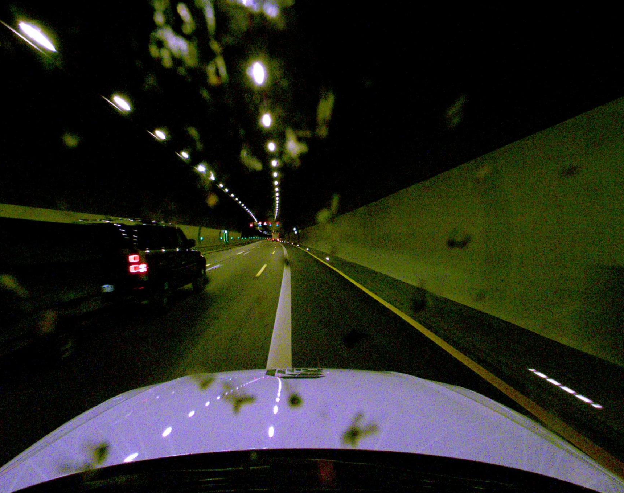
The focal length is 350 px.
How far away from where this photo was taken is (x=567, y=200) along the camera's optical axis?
5175 mm

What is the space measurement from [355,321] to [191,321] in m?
2.97

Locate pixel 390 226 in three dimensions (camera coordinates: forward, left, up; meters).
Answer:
(13.94, -3.03, 0.77)

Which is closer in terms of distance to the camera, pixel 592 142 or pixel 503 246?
pixel 592 142

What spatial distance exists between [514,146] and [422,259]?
16.7ft

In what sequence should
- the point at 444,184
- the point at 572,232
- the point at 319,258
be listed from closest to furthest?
the point at 572,232
the point at 444,184
the point at 319,258

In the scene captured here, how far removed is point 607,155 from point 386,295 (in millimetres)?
5001

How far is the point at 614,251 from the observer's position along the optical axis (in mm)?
4544

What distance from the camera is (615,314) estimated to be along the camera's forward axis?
4442mm

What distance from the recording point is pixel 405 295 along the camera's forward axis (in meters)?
8.49

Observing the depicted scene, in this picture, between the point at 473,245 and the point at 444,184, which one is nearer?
the point at 473,245

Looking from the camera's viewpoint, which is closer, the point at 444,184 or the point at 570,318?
the point at 570,318

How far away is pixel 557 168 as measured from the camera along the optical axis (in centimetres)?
522

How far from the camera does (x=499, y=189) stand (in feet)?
21.9

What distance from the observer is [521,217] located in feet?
20.4

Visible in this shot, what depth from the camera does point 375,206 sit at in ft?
51.1

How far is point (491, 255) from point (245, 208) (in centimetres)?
6956

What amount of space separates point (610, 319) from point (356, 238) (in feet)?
53.9

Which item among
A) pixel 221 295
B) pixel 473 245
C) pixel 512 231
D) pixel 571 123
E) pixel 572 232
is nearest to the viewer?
pixel 571 123

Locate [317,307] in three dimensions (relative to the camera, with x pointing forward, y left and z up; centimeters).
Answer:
(752, -11, -127)

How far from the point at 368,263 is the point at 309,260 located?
5830mm

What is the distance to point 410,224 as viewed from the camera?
1173 centimetres

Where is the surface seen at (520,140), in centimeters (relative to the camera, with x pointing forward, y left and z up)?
(576, -329, 167)
